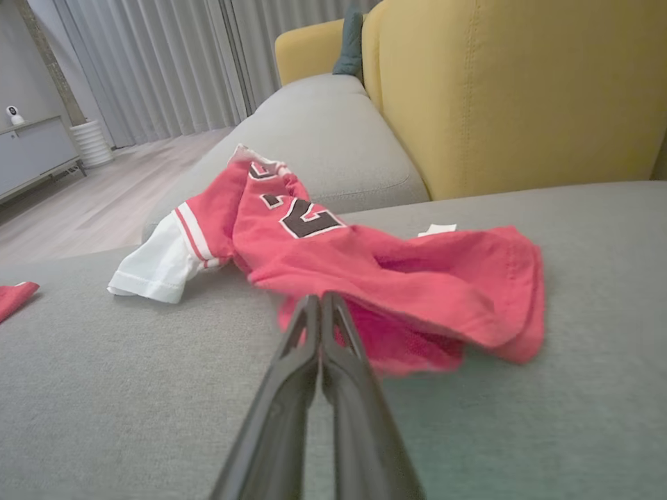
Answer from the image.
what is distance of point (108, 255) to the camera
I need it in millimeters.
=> 457 millimeters.
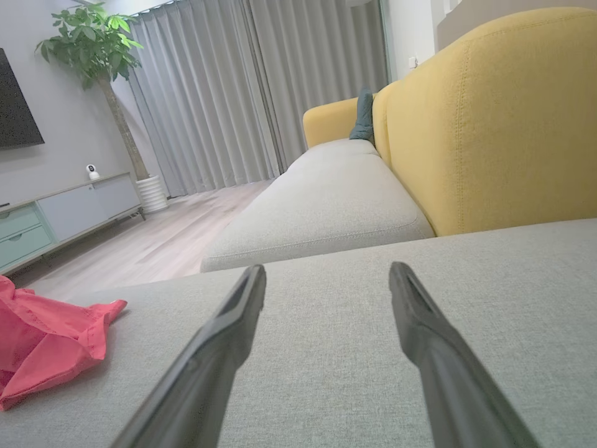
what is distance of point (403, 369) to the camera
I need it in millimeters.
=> 227 millimeters.
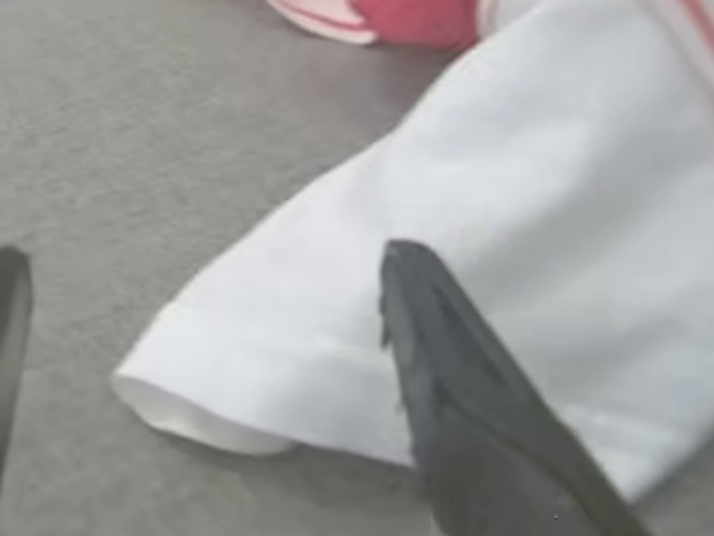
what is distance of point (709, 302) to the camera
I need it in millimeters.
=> 158 millimeters.
